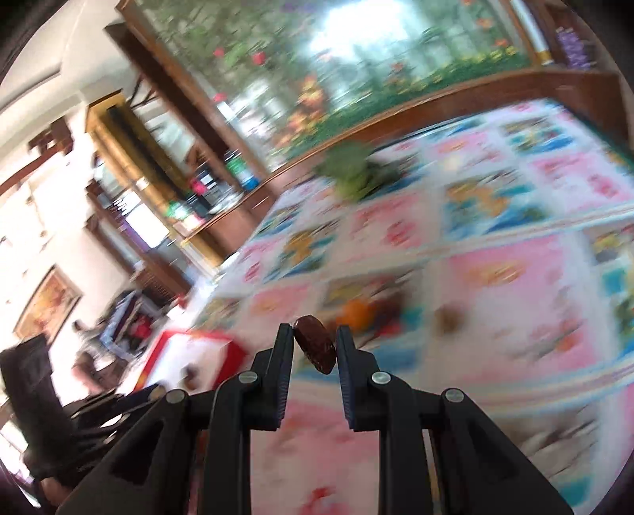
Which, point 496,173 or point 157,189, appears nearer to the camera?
point 496,173

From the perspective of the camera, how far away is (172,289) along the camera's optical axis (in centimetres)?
335.7

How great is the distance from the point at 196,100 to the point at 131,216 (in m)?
3.000

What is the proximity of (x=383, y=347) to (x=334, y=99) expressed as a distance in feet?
4.174

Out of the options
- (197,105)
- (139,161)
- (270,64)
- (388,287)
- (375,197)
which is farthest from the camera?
(139,161)

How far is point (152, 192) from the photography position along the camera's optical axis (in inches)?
68.18

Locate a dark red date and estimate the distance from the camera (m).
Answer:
[315, 344], 0.118 m

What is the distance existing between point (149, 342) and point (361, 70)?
4.104 meters

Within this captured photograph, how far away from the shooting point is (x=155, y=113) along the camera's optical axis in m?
2.904

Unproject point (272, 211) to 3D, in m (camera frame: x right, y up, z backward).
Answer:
(-0.115, 0.155, -0.655)

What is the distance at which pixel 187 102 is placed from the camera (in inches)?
49.08

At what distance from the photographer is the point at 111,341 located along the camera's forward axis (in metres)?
2.447

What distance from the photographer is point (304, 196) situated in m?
0.609

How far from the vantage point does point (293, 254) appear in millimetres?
416

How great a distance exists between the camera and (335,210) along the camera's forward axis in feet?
1.436

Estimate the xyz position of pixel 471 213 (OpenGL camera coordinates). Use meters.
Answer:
(0.177, 0.061, -0.229)

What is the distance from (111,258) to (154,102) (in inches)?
118.83

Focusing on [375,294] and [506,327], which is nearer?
[506,327]
